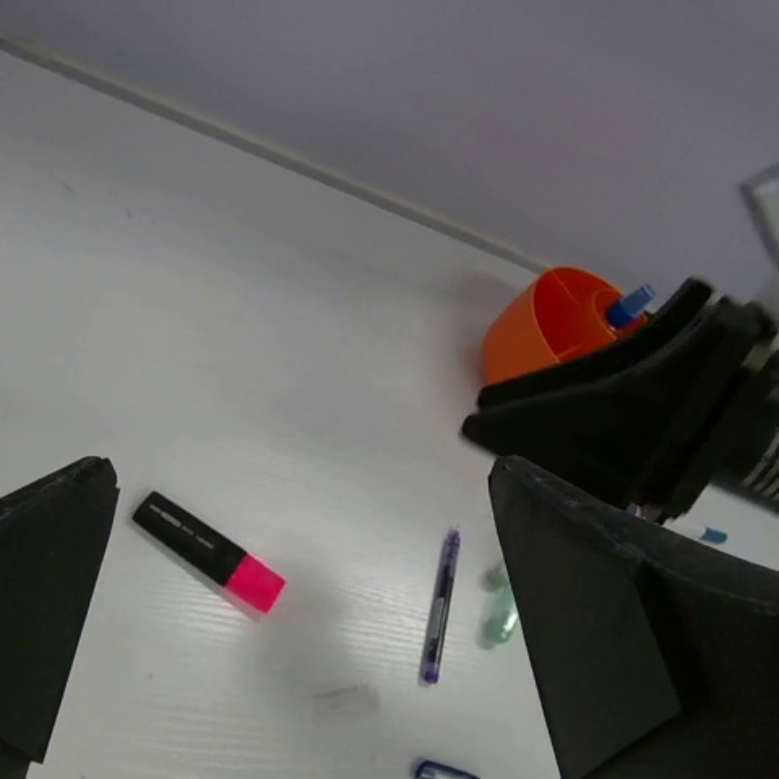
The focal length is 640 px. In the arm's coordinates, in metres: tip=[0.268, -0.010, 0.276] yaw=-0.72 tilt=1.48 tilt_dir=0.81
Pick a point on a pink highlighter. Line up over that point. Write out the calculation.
Pink highlighter: pixel (167, 523)
Where the gripper would land: (132, 670)
Gap right in the picture ~ 0.007 m
Gap up in the picture ~ 0.083 m
Picture right, in the arm's axes = (cos(yaw), sin(yaw)) = (cos(-0.72), sin(-0.72)) = (0.752, -0.659)
Picture up, in the arm's axes = (-sin(yaw), cos(yaw)) = (0.659, 0.752)
Move = gap right * picture right + gap up * picture up = 0.007 * (0.752, -0.659) + 0.083 * (0.659, 0.752) = (0.060, 0.058) m
Goal = tip + move = (0.268, -0.010) + (0.060, 0.058) = (0.328, 0.048) m
Length of the move = sqrt(0.060**2 + 0.058**2) = 0.083 m
Lined up to begin with (within 0.02 m)? 0.083 >= 0.02, so no
